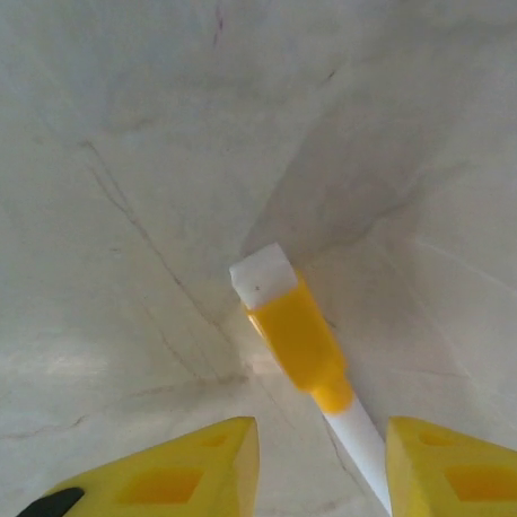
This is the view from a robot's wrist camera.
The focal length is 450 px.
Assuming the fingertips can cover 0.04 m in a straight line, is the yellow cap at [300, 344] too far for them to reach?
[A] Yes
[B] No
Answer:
[B]
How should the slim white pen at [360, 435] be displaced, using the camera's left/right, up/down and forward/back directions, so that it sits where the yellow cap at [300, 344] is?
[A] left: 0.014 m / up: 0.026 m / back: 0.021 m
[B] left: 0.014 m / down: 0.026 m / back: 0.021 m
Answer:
[A]
